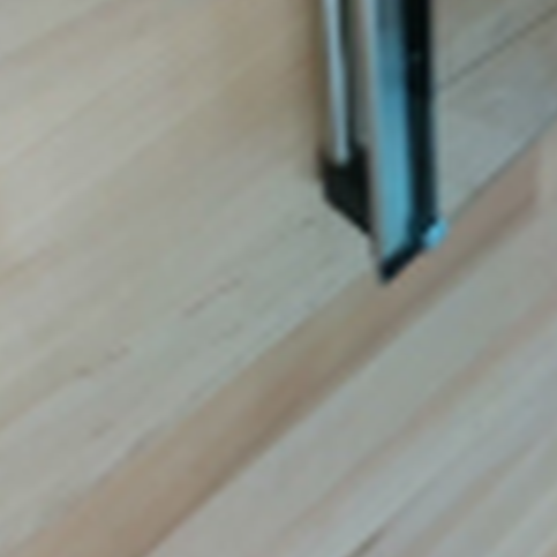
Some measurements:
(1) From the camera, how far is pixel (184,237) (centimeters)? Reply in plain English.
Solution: Measured from the camera, pixel (184,237) is 31.8 cm away.
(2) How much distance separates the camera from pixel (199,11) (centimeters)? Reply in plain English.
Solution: From the lens, pixel (199,11) is about 29.4 cm away.
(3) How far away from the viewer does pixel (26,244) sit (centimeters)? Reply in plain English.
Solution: Looking through the camera, pixel (26,244) is about 28.4 cm away.
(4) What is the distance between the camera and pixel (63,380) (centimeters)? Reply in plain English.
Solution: The depth at pixel (63,380) is 30.7 cm.
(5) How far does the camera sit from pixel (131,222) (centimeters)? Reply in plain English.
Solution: From the viewpoint of this photo, pixel (131,222) is 30.3 cm away.
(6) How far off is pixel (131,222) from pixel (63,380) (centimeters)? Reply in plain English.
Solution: The vector from pixel (63,380) to pixel (131,222) has a length of 4.5 cm.
